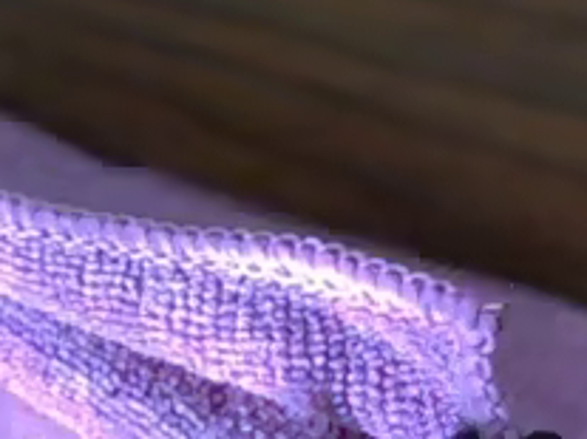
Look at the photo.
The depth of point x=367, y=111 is 22.4 cm.
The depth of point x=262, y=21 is 23.4 cm.
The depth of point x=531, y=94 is 20.5 cm.
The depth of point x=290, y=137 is 23.4 cm.
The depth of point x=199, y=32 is 24.2 cm.
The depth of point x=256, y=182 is 23.9 cm.
